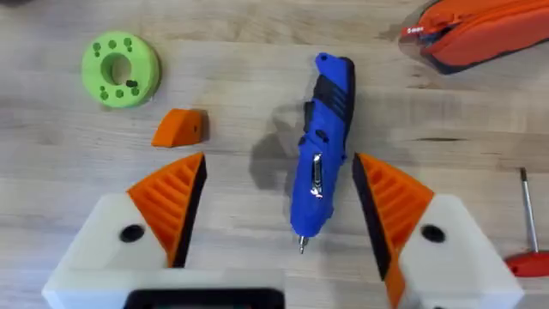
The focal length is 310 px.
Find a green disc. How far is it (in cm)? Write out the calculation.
Position in the image: (120, 69)
Endpoints: (81, 69), (160, 69)
Size in the image = 160 - 81 = 79 px
Physical size ~ 9.2 cm
Distance from the camera = focal length * physical size / size in the image = 310 * 9.2 / 79 = 36.1 cm
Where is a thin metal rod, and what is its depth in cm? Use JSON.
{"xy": [527, 210], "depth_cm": 36.9}
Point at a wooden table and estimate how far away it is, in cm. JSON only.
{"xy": [222, 34], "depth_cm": 37.7}
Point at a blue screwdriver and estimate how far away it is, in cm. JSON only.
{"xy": [322, 154], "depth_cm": 33.7}
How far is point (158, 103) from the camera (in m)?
0.387
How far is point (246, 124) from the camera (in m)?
0.383
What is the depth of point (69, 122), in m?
0.395
